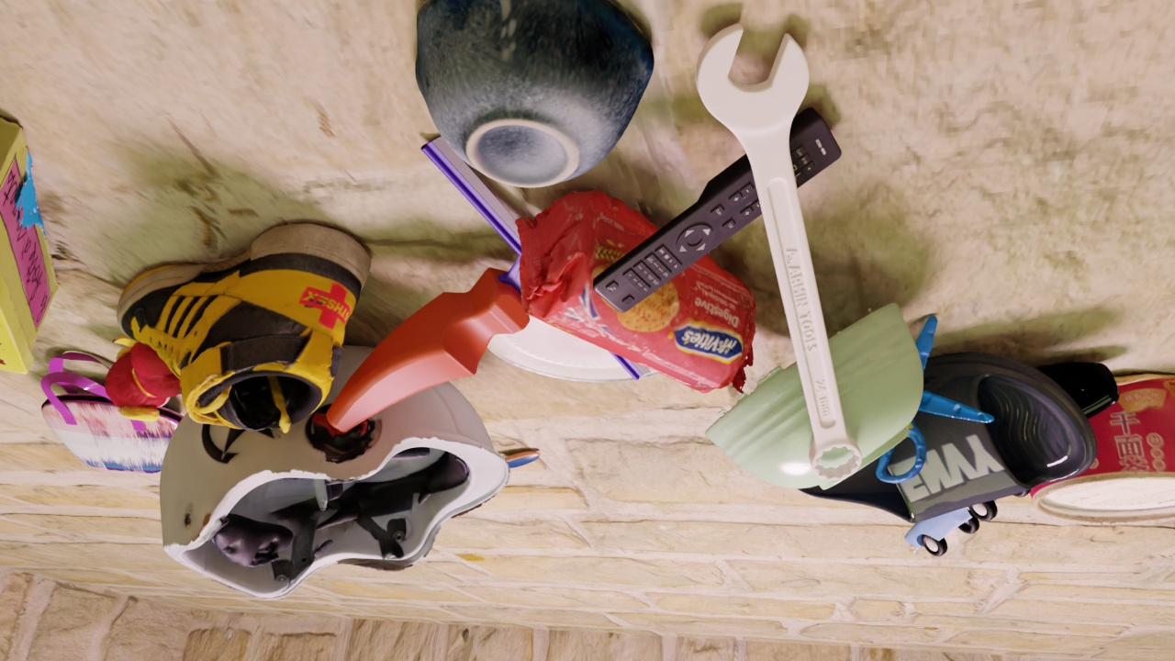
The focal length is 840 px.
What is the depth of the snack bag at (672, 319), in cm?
50.4
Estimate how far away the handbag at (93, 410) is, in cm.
83.2
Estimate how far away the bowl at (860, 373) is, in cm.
55.3
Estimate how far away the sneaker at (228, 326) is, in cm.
57.7
